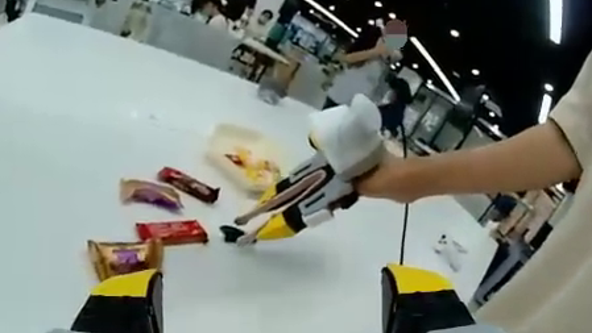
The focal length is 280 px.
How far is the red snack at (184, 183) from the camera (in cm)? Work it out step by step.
Physical size ≈ 9.4 cm
Edges: (159, 171), (216, 198)
Size in pixels = sqrt((216 - 159)^2 + (198 - 171)^2) = 63 px
Depth = focal length * physical size / size in pixels = 280 * 9.4 / 63 = 41.8 cm
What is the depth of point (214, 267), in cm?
30.3
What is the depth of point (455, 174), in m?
0.265
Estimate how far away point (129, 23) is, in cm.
224.2
